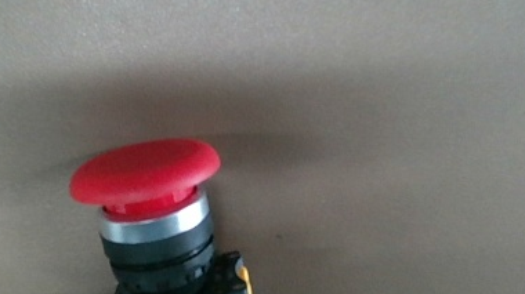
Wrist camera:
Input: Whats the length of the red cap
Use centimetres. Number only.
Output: 3.7
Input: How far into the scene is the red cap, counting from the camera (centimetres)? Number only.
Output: 13.1
